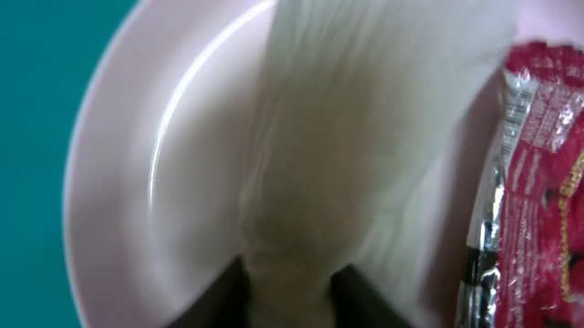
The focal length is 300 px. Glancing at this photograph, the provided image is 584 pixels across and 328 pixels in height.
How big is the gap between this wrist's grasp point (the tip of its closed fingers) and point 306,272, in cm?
0.6

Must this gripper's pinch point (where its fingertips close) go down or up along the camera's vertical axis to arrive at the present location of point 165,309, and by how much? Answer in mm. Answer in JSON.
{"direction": "down", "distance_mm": 20}

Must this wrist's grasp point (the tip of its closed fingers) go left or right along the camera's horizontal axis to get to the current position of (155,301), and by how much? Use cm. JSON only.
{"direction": "left", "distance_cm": 5.0}

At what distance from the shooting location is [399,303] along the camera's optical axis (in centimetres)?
10.5

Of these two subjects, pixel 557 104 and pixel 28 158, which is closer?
pixel 557 104

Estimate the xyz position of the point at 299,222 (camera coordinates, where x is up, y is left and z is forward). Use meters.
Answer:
(-0.021, -0.004, 0.102)

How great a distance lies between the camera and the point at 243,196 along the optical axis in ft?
0.340

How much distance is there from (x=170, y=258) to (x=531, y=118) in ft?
0.420

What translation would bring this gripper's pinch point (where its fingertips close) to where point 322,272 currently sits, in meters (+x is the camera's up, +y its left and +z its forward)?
(-0.002, -0.011, 0.003)

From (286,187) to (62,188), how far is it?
0.282ft

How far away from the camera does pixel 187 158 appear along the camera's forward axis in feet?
0.343

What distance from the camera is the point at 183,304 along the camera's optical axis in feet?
0.368

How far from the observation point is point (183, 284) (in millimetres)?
111

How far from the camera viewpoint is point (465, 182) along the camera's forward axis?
10.6 cm

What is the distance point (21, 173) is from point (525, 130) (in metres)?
0.174

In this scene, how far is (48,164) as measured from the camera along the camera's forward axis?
0.111 meters

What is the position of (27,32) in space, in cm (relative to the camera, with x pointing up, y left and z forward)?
(4.8, 9.6, 10.8)

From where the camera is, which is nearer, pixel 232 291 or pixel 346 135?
pixel 232 291

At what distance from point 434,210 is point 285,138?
0.060 meters

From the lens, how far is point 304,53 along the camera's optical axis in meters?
0.103

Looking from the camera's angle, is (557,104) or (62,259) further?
(62,259)

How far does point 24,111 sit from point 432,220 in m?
0.157

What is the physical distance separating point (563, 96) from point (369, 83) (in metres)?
0.056

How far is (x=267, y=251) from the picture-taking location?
9.8 cm

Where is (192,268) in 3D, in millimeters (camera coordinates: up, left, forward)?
(-39, 36, 110)
